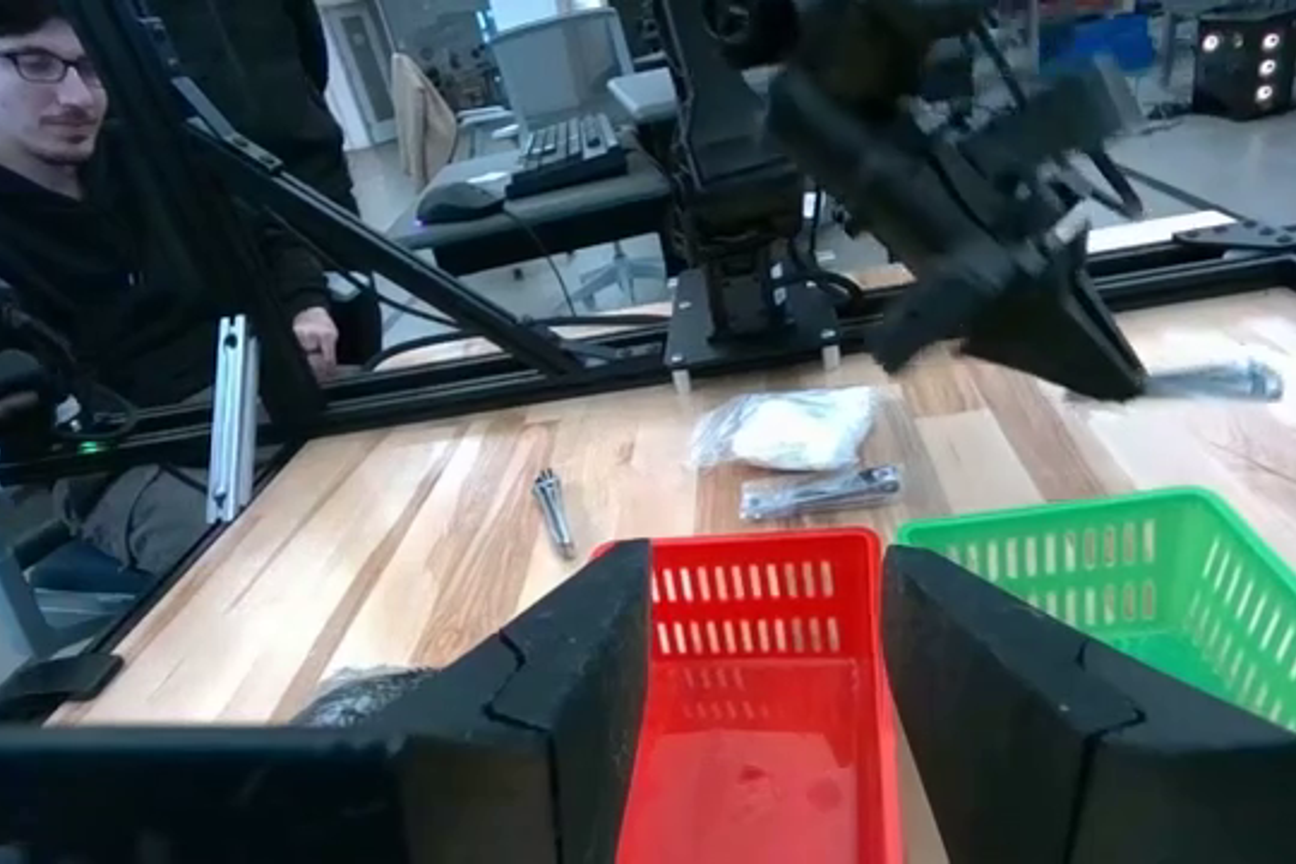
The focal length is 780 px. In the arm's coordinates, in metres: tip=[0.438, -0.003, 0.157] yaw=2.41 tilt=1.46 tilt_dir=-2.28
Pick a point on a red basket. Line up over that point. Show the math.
Red basket: at (764, 769)
Where the gripper would land: below the image
Offset right in the image: about -0.018 m
Offset up in the image: about 0.106 m
Image right, in the arm's axes = (cos(yaw), sin(yaw)) = (cos(2.41), sin(2.41)) = (-0.744, 0.668)
Image up, in the arm's axes = (-sin(yaw), cos(yaw)) = (-0.668, -0.744)
Move = offset right * image right + offset up * image up = -0.018 * (-0.744, 0.668) + 0.106 * (-0.668, -0.744) = (-0.057, -0.091) m
Target = tip + move = (0.438, -0.003) + (-0.057, -0.091) = (0.381, -0.094) m
Length of the move = sqrt((-0.057)^2 + (-0.091)^2) = 0.107 m
Lined up before the move (within 0.02 m)? 0.107 >= 0.02, so no
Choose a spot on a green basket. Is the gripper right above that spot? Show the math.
Green basket: at (1141, 565)
Where the gripper would land: below the image
Offset right in the image: about 0.132 m
Offset up in the image: about 0.144 m
Image right, in the arm's axes = (cos(yaw), sin(yaw)) = (cos(2.41), sin(2.41)) = (-0.744, 0.668)
Image up, in the arm's axes = (-sin(yaw), cos(yaw)) = (-0.668, -0.744)
Move = offset right * image right + offset up * image up = 0.132 * (-0.744, 0.668) + 0.144 * (-0.668, -0.744) = (-0.194, -0.019) m
Target = tip + move = (0.438, -0.003) + (-0.194, -0.019) = (0.244, -0.022) m
Length of the move = sqrt((-0.194)^2 + (-0.019)^2) = 0.195 m
Lined up (within 0.02 m)? 0.195 >= 0.02, so no
